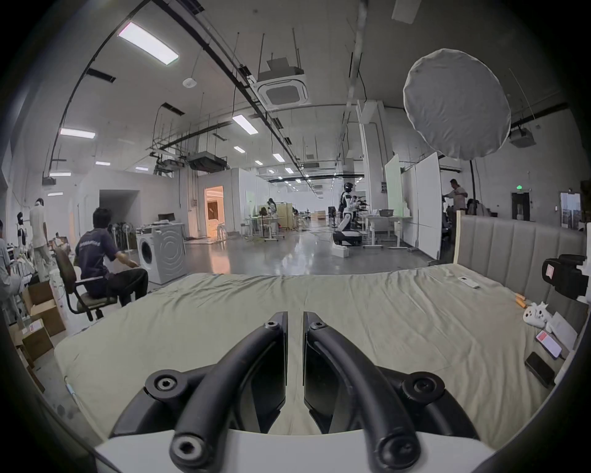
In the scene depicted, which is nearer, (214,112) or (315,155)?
(214,112)

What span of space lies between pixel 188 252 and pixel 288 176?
5.413m

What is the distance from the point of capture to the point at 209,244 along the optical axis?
548.3 centimetres

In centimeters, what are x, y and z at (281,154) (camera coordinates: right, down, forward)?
(-65.5, -378.0, 741.6)

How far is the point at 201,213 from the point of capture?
23.402 ft

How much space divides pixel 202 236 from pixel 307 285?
753.1cm

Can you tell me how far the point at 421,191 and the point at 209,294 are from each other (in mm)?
3647

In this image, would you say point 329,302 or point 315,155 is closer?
point 329,302

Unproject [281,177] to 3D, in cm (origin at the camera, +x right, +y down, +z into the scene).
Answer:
(-67.9, -277.0, 780.2)

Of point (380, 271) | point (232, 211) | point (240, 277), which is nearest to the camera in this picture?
point (240, 277)

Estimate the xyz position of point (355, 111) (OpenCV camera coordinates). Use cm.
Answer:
(224.4, -478.2, 530.1)

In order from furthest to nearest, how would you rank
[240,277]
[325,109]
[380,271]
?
[325,109], [380,271], [240,277]

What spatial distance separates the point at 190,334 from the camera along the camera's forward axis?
488 millimetres

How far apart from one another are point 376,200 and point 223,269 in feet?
16.431

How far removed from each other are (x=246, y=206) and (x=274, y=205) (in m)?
1.384

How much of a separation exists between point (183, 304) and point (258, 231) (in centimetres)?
643.3

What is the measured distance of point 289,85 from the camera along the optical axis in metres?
2.417

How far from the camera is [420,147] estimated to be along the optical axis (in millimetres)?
5380

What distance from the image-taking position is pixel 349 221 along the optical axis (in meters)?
4.189

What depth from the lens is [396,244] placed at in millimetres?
3931

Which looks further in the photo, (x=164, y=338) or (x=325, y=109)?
(x=325, y=109)

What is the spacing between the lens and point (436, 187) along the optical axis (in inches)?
83.53

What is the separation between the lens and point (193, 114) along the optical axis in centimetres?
442.1
